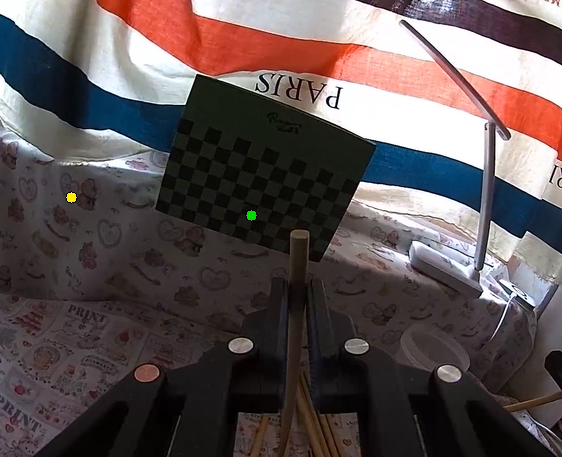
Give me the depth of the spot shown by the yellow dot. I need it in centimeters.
27.9 centimetres
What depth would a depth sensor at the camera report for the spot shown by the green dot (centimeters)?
28.2 centimetres
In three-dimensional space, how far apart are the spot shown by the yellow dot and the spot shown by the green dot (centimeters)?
20.8 centimetres
